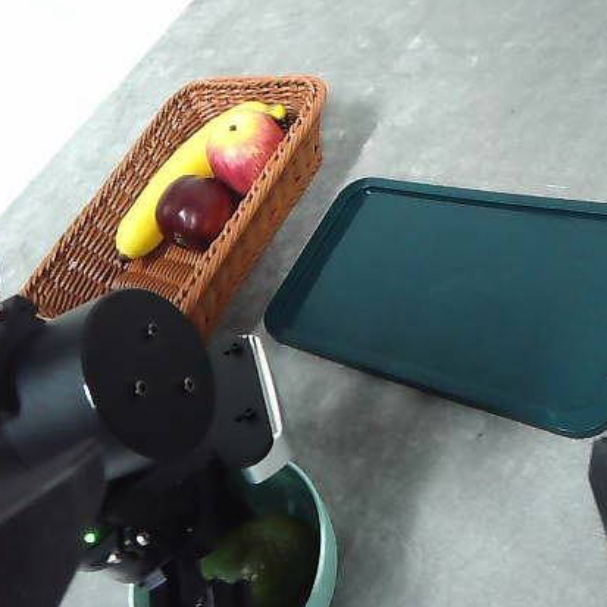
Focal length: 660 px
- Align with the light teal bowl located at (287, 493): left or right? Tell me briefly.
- left
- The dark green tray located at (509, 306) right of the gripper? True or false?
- true
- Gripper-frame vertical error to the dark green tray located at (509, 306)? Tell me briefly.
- Shift 8.7 cm down.
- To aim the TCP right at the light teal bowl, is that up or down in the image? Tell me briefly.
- Nudge it down.
